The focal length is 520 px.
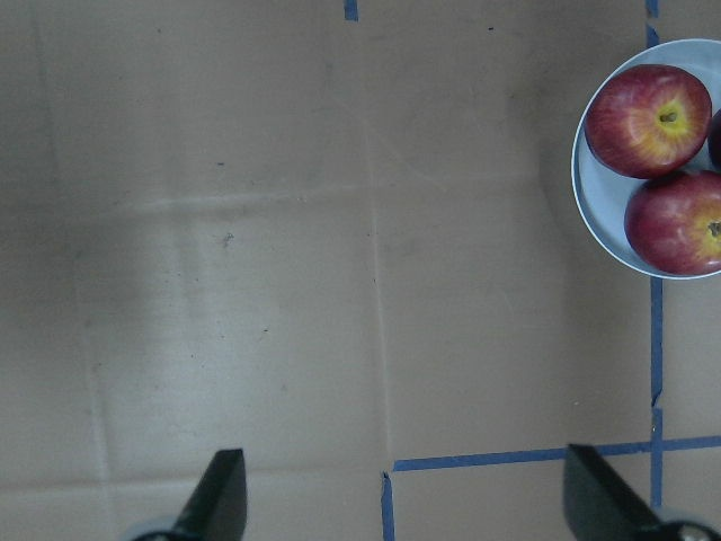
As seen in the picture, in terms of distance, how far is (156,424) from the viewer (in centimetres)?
45.2

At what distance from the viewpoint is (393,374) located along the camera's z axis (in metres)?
0.45

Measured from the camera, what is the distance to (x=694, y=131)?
351 mm

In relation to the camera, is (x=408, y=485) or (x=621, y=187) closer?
(x=621, y=187)

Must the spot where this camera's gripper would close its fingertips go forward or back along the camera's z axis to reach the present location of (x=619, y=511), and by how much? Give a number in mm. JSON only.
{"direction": "back", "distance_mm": 48}

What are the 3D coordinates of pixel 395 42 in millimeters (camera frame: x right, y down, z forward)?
(27, -180, 409)

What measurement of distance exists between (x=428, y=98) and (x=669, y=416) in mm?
341

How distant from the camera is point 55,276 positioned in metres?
0.43

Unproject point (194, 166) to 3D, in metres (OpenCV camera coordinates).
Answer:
(-0.136, -0.086, 0.423)

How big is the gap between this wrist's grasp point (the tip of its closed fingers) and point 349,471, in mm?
322

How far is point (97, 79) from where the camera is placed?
0.41 m

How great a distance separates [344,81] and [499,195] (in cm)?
15.4

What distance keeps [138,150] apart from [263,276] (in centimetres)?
14.2

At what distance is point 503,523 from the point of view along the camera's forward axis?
0.47 m

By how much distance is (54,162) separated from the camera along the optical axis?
0.42m

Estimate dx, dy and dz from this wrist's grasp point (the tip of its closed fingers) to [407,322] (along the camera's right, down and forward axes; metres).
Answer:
(0.026, -0.015, 0.280)

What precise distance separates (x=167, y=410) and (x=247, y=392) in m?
0.07

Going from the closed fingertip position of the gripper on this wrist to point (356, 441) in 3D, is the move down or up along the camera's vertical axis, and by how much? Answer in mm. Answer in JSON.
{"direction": "down", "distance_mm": 89}

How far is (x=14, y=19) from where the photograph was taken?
1.337 ft

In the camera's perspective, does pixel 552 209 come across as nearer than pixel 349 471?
Yes

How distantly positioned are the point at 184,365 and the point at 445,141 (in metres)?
0.29

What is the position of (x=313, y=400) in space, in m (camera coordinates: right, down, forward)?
(-0.042, 0.110, 0.450)

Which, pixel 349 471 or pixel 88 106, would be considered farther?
pixel 349 471

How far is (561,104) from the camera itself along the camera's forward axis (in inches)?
16.36

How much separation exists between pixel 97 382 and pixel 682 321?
1.639 ft
